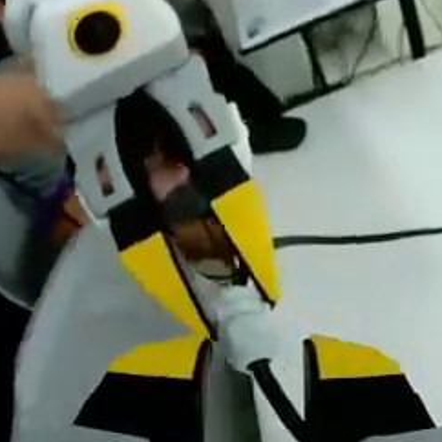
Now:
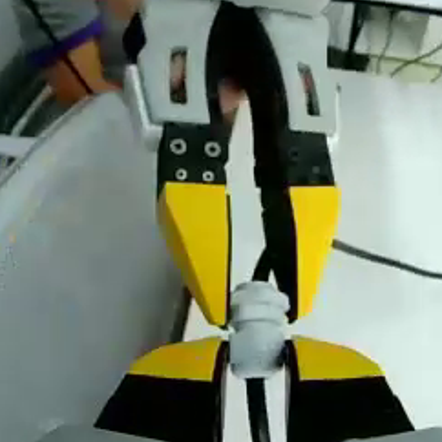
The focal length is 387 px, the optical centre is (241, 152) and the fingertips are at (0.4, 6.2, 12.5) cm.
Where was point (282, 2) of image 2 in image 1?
[147, 73]
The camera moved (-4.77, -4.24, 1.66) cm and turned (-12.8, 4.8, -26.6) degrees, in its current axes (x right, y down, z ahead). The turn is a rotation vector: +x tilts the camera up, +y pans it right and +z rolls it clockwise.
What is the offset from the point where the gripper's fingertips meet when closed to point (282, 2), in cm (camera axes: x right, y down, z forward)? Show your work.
In image 1: (147, 73)
Lens distortion: large, but it has little effect on this depth
Corrected for the turn = (147, 73) rotated by (12.8, -4.8, 26.6) degrees = (175, -70)
Disparity in x = 175 - 282 = -107 px
Pixels from centre = 175 - 241 = -66 px
Depth = (focal length × move right - pixels from centre × move ahead) / disparity = (387 × (-4.77) - (-66) × 1.66) / (-107) = (-1845.99 - (-109.56)) / (-107) = -1736.43 / (-107) = 16.2 cm
Right of the camera ≈ 1.8 cm
Down from the camera ≈ -6.7 cm
Offset = (right, down, depth) - fingertips = (1.8, -6.7, 16.2) - (0.4, 6.2, 12.5) = (1.4, -12.9, 3.7) cm
If I closed now, would that point be between the fingertips? no
